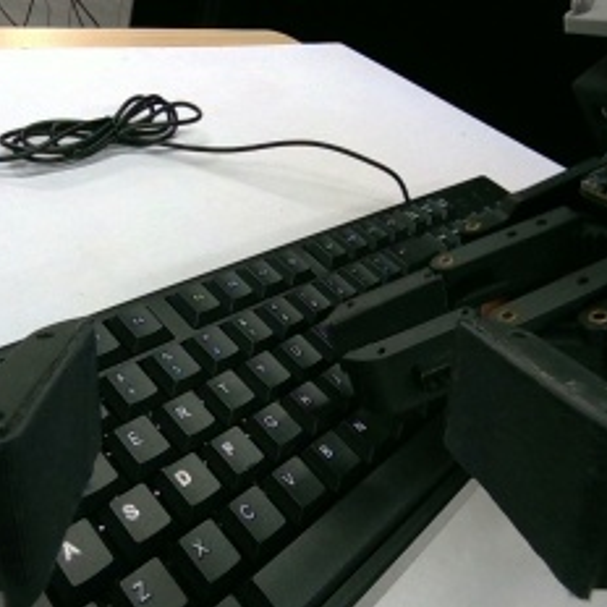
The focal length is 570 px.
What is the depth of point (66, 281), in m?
0.247
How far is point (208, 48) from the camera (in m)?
0.529
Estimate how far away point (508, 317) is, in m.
0.159
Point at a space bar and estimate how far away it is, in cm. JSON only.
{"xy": [296, 582], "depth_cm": 15.6}
